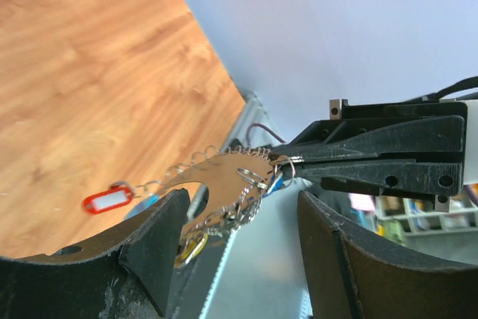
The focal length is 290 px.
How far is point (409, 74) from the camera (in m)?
0.688
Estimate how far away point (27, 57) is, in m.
0.345
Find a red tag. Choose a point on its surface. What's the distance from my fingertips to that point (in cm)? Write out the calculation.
Where the fingertips would meet: at (239, 195), depth ≈ 14.9 cm
Red tag: at (103, 202), depth ≈ 37.6 cm
Ahead = object depth − fingertip depth = 37.6 − 14.9 = 22.7 cm
Right of the fingertips ≈ -18.1 cm
Down from the fingertips ≈ 3.5 cm
Straight-line distance = √(ahead² + right² + down²) = √(22.7² + (-18.1)² + 3.5²) = 29.2 cm
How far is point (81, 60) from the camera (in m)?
0.405
